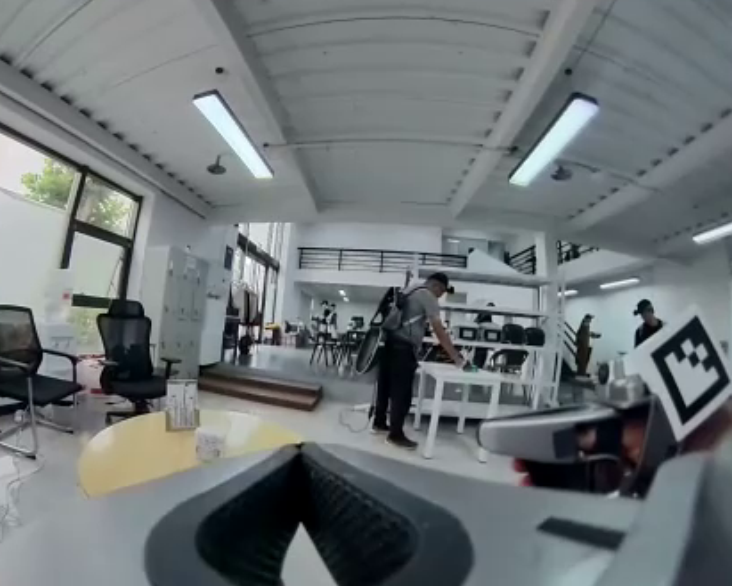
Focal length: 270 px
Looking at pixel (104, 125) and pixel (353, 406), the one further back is pixel (353, 406).
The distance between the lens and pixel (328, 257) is 17.4 feet.
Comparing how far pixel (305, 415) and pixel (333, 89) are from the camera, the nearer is pixel (333, 89).
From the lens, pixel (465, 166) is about 9.7 feet away.
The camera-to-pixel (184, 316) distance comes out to 9.5 feet.
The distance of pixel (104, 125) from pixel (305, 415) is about 12.8 feet.
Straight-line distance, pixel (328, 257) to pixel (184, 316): 10.0 feet.
